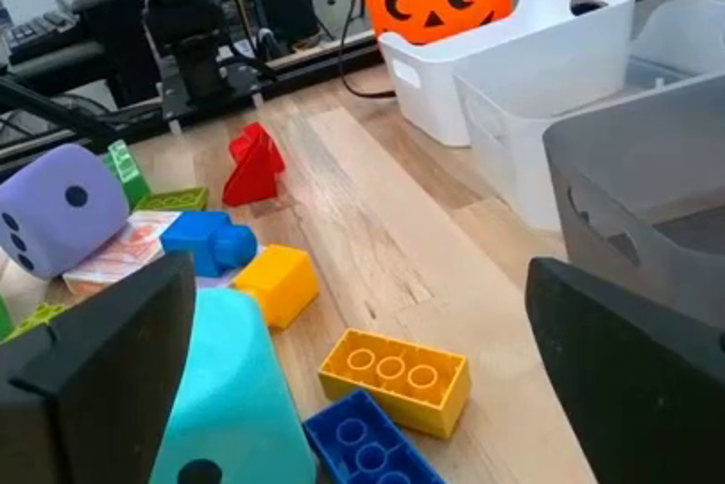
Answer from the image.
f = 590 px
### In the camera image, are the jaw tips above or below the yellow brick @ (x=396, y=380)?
above

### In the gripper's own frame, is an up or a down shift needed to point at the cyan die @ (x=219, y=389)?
down

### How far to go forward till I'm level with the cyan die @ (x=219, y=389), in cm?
about 6.6 cm

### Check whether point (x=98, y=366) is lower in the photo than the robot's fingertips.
yes

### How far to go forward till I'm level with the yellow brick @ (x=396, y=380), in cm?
about 12.2 cm

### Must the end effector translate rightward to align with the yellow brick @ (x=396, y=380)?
yes

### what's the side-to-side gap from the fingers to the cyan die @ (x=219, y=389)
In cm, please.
left by 4.2 cm

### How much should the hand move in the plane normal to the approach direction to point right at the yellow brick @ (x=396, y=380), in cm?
right by 2.9 cm, then down by 12.4 cm

